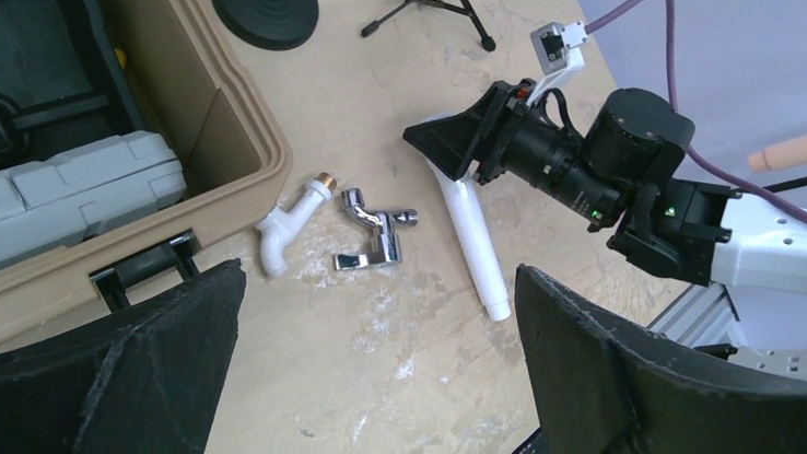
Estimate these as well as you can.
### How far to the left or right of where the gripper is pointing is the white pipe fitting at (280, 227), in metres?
left by 0.102 metres

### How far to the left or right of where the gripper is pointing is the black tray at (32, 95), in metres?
left by 0.251 metres

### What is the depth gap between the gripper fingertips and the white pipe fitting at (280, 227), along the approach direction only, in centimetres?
17.7 centimetres

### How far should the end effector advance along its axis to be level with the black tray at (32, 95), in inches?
7.4 inches

